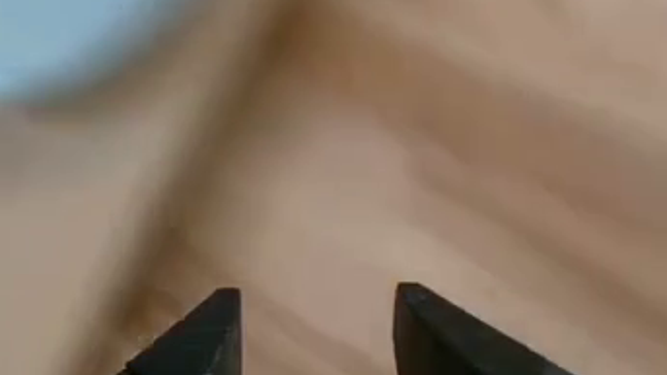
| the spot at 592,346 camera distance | 21.4 cm |
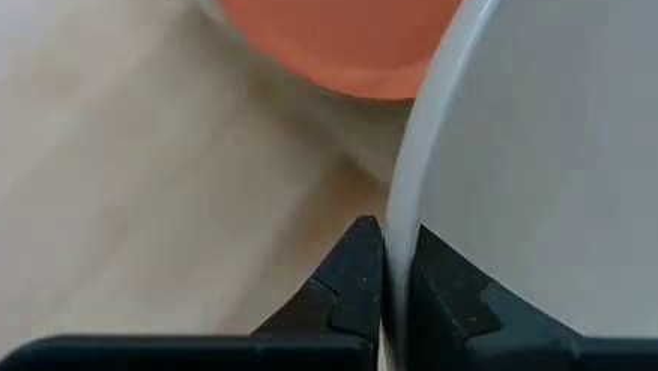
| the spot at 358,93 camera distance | 24.4 cm |
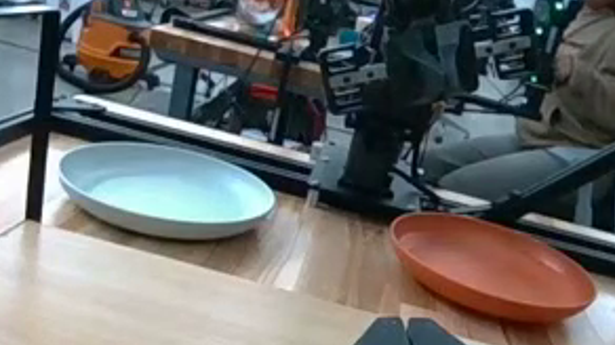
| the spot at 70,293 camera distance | 37.9 cm |
